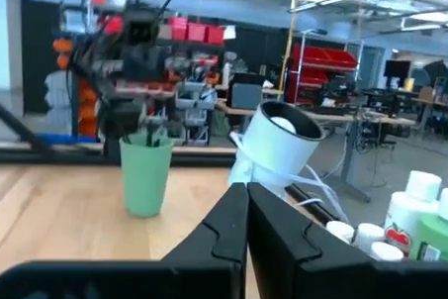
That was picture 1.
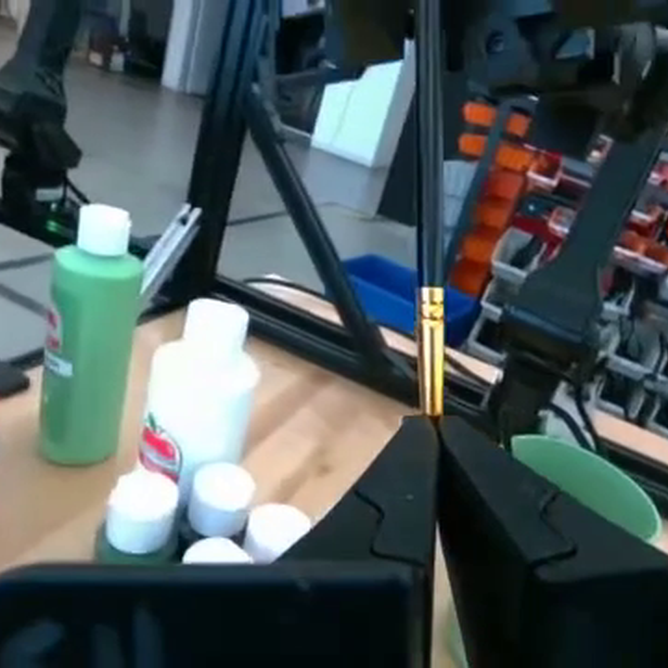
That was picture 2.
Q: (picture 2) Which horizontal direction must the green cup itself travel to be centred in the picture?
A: left
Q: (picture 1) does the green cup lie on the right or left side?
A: left
